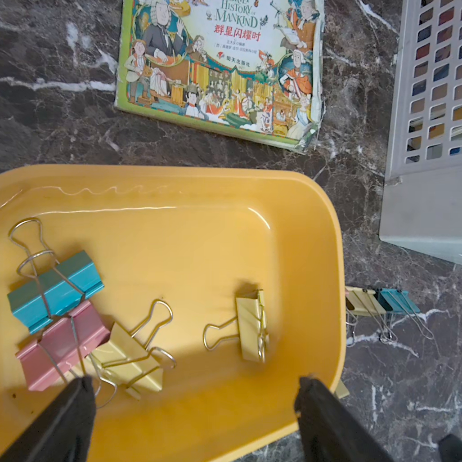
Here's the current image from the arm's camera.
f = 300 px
Q1. If the camera image were accidentally flipped horizontally twice, which side of the gripper would the teal binder clip at (62,286) be on, left or right?
A1. left

Q2. Which vertical edge of the frame is not the closest one to the teal binder clip at (62,286), left or right?
A2. right

